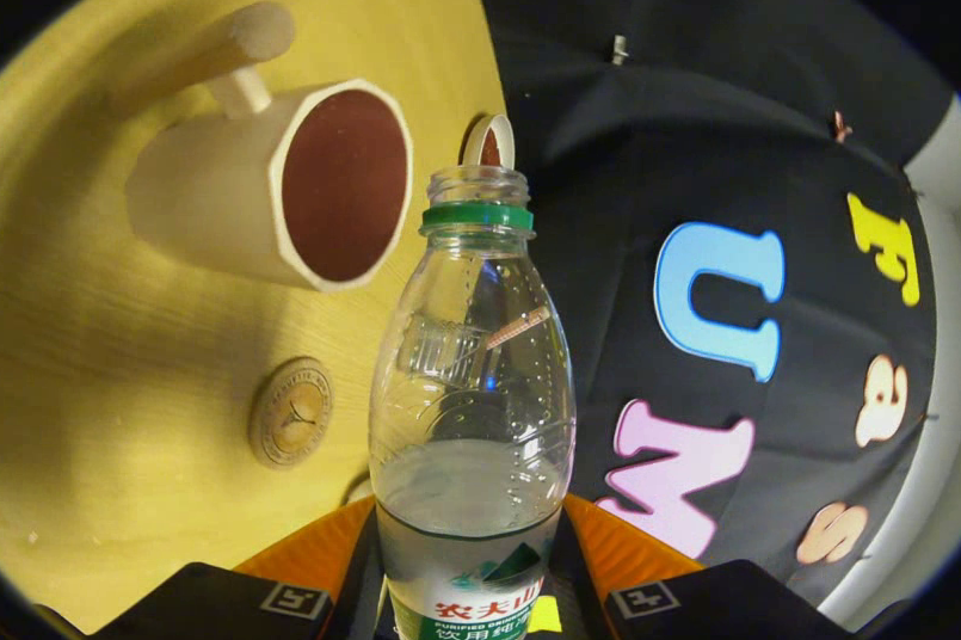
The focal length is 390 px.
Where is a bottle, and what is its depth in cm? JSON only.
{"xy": [469, 435], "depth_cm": 9.5}
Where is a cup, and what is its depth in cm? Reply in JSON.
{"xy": [273, 180], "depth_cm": 6.4}
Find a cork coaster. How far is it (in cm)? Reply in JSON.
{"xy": [295, 401], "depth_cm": 26.0}
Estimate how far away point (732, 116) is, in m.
0.68
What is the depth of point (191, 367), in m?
0.18
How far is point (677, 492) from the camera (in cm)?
58.3
